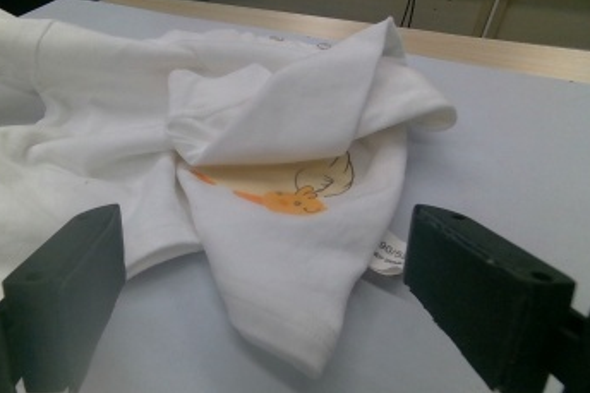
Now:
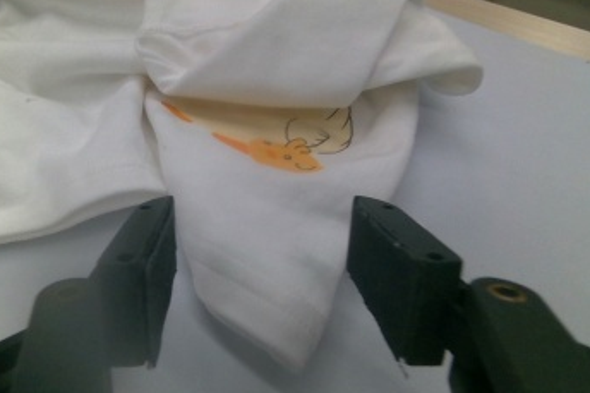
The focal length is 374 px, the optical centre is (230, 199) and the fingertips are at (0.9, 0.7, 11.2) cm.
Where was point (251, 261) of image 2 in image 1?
[272, 290]
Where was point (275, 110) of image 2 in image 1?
[284, 165]
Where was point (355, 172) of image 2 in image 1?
[354, 209]
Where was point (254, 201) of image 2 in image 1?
[272, 243]
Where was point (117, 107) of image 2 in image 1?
[155, 179]
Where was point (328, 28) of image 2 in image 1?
[316, 94]
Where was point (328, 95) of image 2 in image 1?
[324, 148]
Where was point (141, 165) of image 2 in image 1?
[179, 224]
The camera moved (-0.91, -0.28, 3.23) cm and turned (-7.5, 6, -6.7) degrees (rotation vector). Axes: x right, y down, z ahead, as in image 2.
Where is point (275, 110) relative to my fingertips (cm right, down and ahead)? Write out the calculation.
Same point in image 1: (284, 165)
Lens distortion: small
With the camera's turn undone = (284, 165) rotated by (7.5, -6, 6.7) degrees = (252, 120)
Disparity in x = 252 − 275 = -23 px
Pixels from centre = 252 − 230 = 22 px
Depth = (focal length × move right − pixels from centre × move ahead) / disparity = (374 × (-0.91) − 22 × 3.23) / (-23) = (-340.34 − 71.06) / (-23) = -411.4 / (-23) = 17.9 cm
Right of the camera = (x − centre x) × depth / focal length = (275 − 230) × 17.9 / 374 = 2.2 cm
Down from the camera = (y − centre y) × depth / focal length = (110 − 199) × 17.9 / 374 = -4.3 cm
From the fingertips = (right, down, depth) − fingertips = (2.2, -4.3, 17.9) − (0.9, 0.7, 11.2) = (1.3, -5.0, 6.7) cm
Is that point where the fingertips would close? no
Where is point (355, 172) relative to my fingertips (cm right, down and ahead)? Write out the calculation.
Same point in image 1: (354, 209)
Lens distortion: small
With the camera's turn undone = (354, 209) rotated by (7.5, -6, 6.7) degrees = (313, 172)
Disparity in x = 313 − 355 = -42 px
Pixels from centre = 313 − 230 = 83 px
Depth = (focal length × move right − pixels from centre × move ahead) / disparity = (374 × (-0.91) − 83 × 3.23) / (-42) = (-340.34 − 268.09) / (-42) = -608.43 / (-42) = 14.5 cm
Right of the camera = (x − centre x) × depth / focal length = (355 − 230) × 14.5 / 374 = 4.8 cm
Down from the camera = (y − centre y) × depth / focal length = (172 − 199) × 14.5 / 374 = -1.0 cm
From the fingertips = (right, down, depth) − fingertips = (4.8, -1.0, 14.5) − (0.9, 0.7, 11.2) = (3.9, -1.7, 3.3) cm
Is that point where the fingertips would close? no
